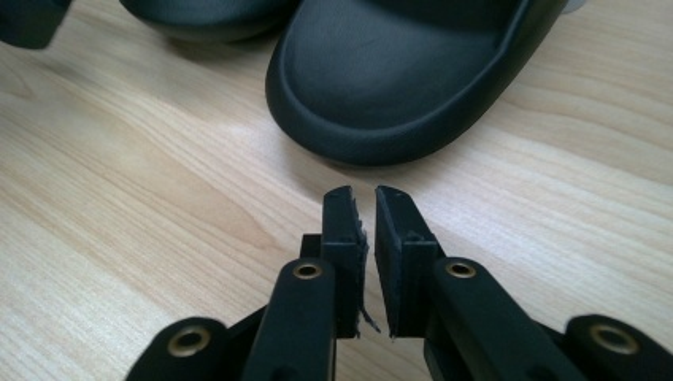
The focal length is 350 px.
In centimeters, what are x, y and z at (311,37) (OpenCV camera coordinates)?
(-1.0, -6.3, 14.3)

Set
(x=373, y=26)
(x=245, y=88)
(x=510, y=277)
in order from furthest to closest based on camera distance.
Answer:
(x=245, y=88), (x=373, y=26), (x=510, y=277)

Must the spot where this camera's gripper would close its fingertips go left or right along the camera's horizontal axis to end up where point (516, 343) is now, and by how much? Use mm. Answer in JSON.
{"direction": "right", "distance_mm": 18}

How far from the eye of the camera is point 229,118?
0.155m

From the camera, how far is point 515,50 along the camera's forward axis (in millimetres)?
126

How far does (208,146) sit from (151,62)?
0.207 ft

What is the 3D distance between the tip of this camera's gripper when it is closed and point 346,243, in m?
0.041

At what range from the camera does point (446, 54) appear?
134 millimetres

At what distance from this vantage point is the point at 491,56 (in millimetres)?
129

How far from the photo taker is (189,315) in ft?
0.390

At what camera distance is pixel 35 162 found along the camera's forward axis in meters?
0.148

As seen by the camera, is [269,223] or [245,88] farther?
[245,88]

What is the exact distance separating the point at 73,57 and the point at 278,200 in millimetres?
137

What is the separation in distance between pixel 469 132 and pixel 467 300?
0.105m

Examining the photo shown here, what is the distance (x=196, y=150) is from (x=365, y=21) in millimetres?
90

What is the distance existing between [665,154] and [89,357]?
0.755 feet

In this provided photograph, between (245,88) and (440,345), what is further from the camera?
(245,88)

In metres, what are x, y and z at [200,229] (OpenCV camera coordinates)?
(-0.052, 0.015, 0.132)

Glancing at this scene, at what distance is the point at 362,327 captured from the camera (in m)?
0.116

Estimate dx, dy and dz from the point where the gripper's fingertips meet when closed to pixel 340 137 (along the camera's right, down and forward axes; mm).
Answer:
(-7, -26, 13)

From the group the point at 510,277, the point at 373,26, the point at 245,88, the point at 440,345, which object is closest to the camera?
the point at 440,345

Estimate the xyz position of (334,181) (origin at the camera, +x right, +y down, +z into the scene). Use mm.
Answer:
(-1, -3, 140)

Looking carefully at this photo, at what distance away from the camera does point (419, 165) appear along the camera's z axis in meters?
0.142

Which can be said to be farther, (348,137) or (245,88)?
(245,88)

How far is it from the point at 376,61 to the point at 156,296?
0.393 feet

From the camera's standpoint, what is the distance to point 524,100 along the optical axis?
0.508ft

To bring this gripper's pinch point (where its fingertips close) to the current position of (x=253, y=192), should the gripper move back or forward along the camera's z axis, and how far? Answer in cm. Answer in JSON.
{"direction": "forward", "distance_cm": 2.6}
